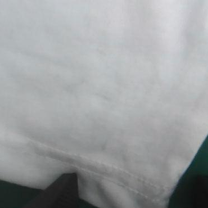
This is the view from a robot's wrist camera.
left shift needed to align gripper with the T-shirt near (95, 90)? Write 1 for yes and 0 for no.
1
